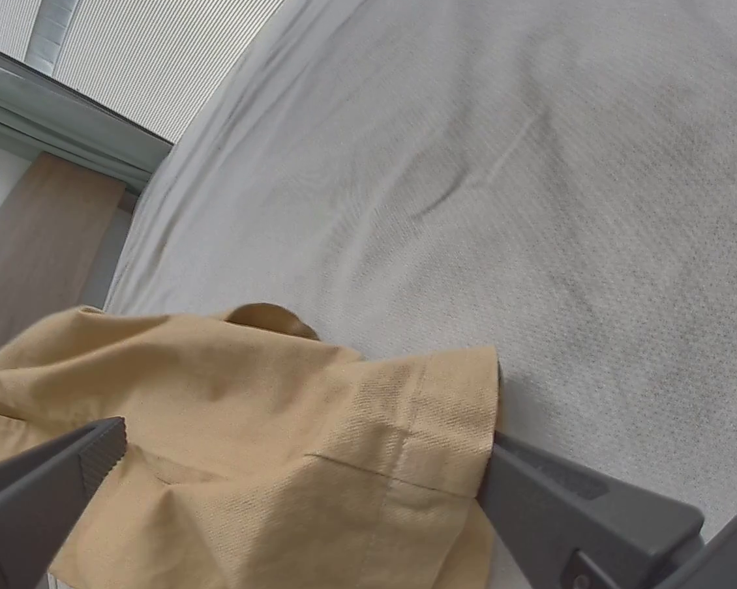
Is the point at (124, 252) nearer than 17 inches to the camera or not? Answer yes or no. No.
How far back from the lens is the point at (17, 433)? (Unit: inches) About 5.4 inches.
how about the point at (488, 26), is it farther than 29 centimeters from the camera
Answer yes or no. No.
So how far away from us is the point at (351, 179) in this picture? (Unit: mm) About 215 millimeters.
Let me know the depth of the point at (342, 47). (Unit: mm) About 298 millimeters.
